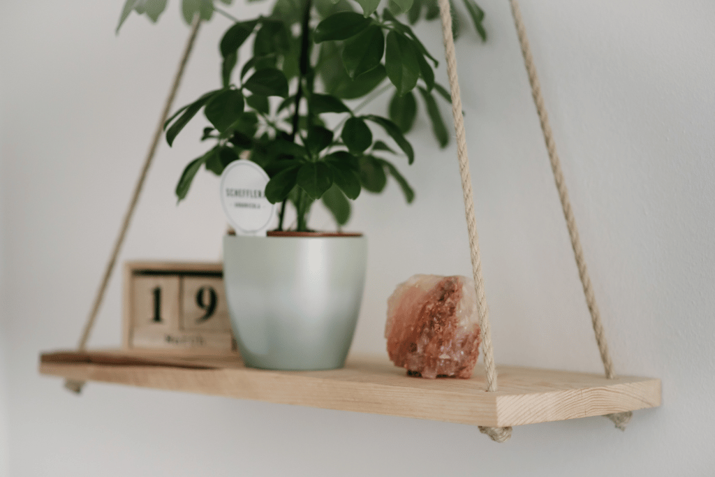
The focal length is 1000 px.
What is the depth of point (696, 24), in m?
0.888
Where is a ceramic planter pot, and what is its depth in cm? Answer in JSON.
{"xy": [294, 298], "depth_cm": 91.4}
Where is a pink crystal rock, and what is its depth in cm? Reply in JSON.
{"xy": [434, 326], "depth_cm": 87.2}
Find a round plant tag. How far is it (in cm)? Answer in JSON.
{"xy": [246, 198], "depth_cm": 94.6}
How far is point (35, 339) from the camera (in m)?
1.431
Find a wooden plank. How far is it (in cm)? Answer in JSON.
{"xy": [375, 386], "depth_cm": 83.2}
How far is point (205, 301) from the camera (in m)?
1.074
